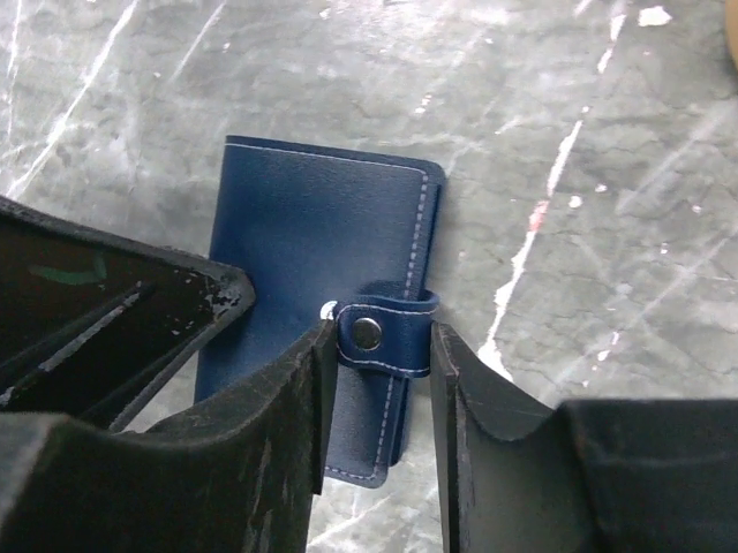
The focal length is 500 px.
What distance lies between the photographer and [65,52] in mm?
201

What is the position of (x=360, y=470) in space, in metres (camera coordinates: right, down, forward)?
(-0.003, 0.062, 0.161)

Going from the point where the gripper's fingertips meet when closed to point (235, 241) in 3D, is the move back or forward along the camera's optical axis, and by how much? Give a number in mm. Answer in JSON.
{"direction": "forward", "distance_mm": 22}

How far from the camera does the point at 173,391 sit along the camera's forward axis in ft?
0.650

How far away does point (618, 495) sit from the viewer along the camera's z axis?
0.032 metres

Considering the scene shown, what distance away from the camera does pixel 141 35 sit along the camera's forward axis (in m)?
0.192

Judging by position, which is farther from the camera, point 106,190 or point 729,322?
point 106,190

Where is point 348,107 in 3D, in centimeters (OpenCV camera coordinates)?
(-0.7, -5.8, 17.3)

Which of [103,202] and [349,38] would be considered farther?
[103,202]

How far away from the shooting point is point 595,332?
0.512ft

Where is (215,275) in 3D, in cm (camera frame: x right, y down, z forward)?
(-4.7, 0.0, 15.9)

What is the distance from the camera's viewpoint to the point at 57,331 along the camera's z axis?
12.0 centimetres

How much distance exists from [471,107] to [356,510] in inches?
5.78

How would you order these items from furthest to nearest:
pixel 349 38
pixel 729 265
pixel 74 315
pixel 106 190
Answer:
pixel 106 190
pixel 349 38
pixel 729 265
pixel 74 315

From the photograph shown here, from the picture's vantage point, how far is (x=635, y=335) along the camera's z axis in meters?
0.153

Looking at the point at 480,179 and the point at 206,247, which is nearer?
the point at 480,179

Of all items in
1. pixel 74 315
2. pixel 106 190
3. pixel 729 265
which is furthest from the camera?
pixel 106 190

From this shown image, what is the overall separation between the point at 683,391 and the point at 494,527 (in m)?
0.123

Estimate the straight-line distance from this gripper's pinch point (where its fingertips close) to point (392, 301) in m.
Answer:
0.011

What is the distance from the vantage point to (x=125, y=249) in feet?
0.437

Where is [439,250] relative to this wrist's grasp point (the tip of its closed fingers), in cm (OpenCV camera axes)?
(1.9, -2.7, 1.8)

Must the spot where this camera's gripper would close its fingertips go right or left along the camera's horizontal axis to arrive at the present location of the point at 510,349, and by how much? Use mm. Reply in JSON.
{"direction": "right", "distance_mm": 42}

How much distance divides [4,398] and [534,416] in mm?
105

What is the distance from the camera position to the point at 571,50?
0.500 feet

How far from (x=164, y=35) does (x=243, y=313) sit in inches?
4.29

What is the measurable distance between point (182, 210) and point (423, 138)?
0.094 metres

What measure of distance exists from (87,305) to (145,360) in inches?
0.86
